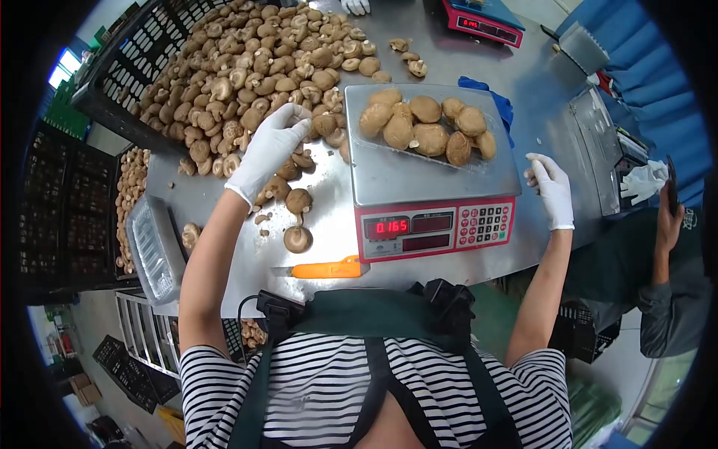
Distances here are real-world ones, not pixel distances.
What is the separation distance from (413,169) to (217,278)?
31.4 centimetres

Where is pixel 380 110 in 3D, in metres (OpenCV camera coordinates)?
(0.014, -0.160, 0.288)

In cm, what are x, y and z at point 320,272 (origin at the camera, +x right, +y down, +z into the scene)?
(-8.8, 8.2, 39.5)

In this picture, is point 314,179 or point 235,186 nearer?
point 235,186

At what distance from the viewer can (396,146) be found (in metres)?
0.31

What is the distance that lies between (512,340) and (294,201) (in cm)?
46.6

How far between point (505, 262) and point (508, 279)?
27.41 inches

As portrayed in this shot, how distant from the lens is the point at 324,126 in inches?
15.50

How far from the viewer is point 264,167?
238 mm

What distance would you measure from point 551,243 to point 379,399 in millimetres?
323

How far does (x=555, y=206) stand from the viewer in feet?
0.83

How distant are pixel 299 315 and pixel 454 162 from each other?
1.007 ft

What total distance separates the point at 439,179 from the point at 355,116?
16.3 cm

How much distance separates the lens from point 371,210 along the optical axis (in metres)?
0.35

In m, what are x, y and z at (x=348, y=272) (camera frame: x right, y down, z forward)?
(-0.038, 0.083, 0.403)

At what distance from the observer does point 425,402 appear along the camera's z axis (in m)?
0.14

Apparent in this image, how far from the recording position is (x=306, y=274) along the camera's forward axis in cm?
39.6

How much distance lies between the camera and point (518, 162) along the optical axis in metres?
0.44

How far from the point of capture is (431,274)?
0.43 metres

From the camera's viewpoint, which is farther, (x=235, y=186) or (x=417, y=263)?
(x=417, y=263)
